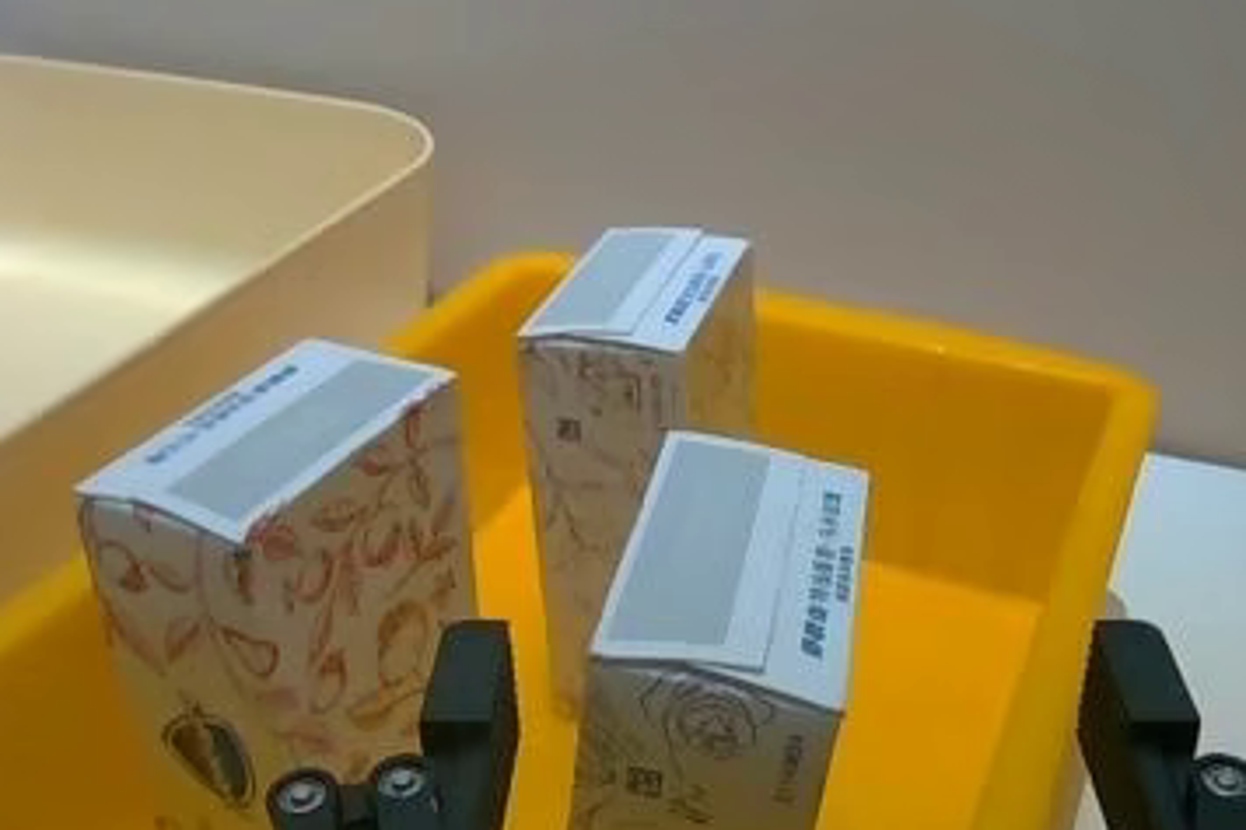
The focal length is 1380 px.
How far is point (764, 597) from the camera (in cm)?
19.6
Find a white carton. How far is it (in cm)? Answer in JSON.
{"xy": [726, 635], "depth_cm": 18.7}
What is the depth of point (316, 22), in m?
0.48
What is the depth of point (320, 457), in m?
0.23
